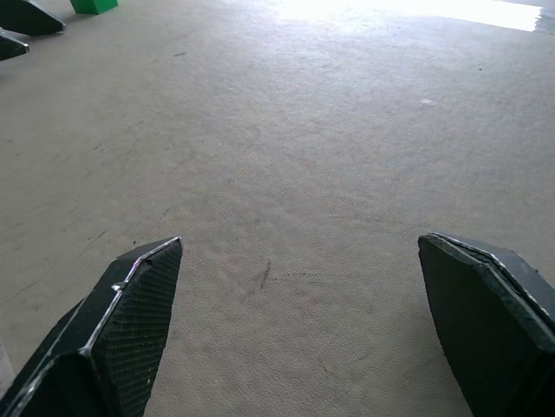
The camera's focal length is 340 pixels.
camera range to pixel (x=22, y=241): 13.8 centimeters
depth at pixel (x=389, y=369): 9.2 centimeters
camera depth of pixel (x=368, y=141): 16.0 centimeters
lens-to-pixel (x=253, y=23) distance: 28.5 centimeters
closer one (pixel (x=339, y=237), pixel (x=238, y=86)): pixel (x=339, y=237)
